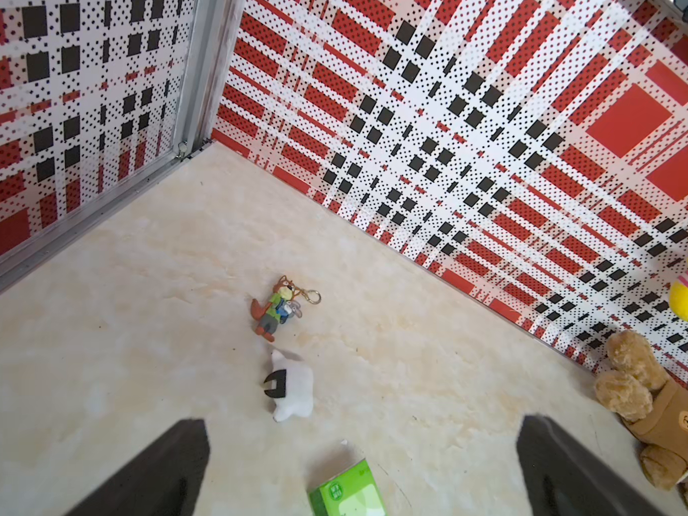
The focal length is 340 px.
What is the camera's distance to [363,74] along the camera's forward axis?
1.545 ft

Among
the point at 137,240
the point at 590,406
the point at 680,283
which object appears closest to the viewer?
the point at 137,240

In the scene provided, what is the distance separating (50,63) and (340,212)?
0.424 metres

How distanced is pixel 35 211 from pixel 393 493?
0.452 m

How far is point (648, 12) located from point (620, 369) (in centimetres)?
52.8

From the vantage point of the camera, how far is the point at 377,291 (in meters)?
0.518

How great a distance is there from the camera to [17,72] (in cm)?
26.5

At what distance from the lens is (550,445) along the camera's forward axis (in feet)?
0.269

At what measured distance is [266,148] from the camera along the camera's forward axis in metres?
0.576

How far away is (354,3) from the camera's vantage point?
0.419m

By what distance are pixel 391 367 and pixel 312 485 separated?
165mm

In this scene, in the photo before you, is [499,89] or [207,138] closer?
[499,89]

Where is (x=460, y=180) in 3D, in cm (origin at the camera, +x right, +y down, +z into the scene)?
(19.2, -11.9, 53.8)

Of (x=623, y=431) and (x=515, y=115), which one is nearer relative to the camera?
(x=515, y=115)

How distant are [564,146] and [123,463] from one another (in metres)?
0.597

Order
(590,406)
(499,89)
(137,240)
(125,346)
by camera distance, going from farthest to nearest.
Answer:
(590,406), (499,89), (137,240), (125,346)

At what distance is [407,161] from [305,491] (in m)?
0.432

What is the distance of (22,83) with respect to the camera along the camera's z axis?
0.274m

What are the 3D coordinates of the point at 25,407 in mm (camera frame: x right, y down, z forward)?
(-228, 100, 260)

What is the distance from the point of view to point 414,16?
41.2 centimetres

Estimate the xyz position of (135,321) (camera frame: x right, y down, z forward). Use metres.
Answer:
(-0.193, 0.055, 0.328)

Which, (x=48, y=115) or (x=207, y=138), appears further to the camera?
(x=207, y=138)

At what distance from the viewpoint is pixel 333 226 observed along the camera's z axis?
56.2 centimetres
